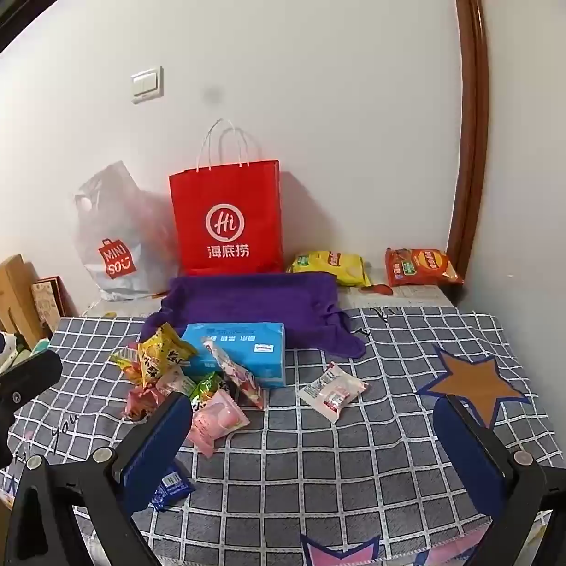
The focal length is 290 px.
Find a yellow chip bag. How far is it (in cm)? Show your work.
Location: (347, 267)
Edges: (292, 263), (365, 271)
Size in the image = sqrt((365 - 292)**2 + (271 - 263)**2) = 73 px
Actual size ~ 16.8 cm
Depth = focal length * actual size / size in the image = 290 * 16.8 / 73 = 66.7 cm
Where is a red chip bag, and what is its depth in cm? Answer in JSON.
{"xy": [408, 267], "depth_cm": 65.8}
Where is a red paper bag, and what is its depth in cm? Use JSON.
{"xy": [226, 207], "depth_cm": 53.5}
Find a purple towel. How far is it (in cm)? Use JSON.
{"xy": [301, 300], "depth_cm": 57.2}
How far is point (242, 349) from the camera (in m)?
0.371
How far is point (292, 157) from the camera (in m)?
0.587
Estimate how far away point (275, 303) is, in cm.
56.5
